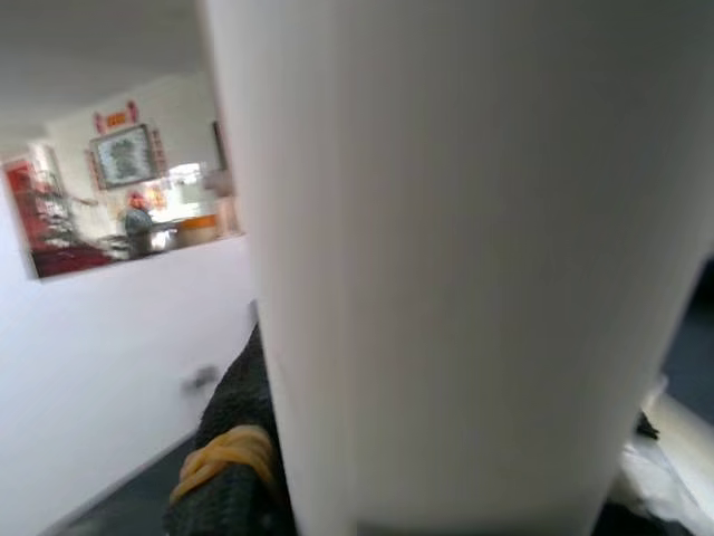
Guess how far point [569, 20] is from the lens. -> roughly 0.038 m
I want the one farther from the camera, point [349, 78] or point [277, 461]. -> point [277, 461]
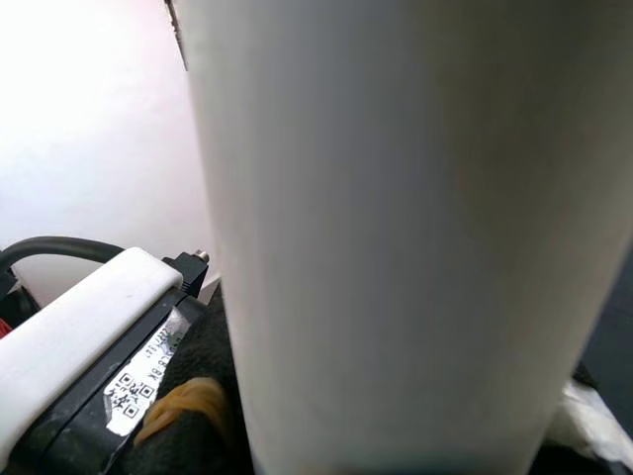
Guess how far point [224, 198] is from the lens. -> roughly 0.055 m
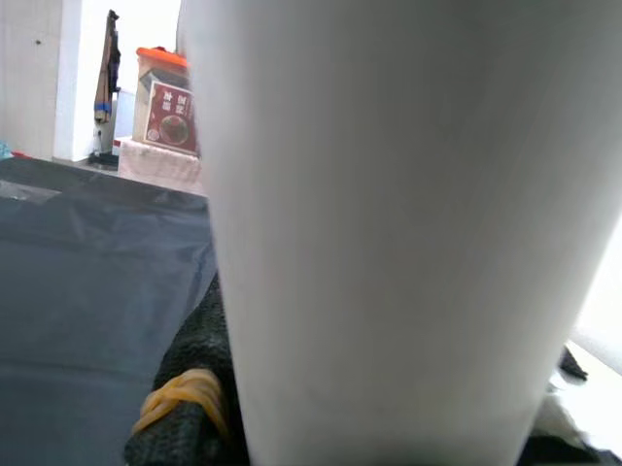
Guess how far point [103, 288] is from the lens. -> roughly 0.397 m
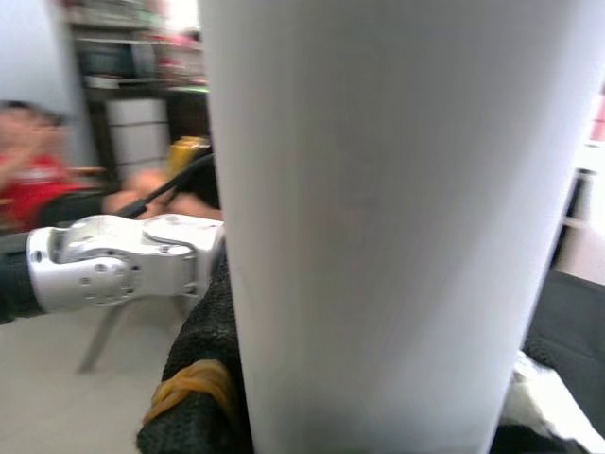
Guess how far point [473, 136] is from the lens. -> roughly 0.043 m
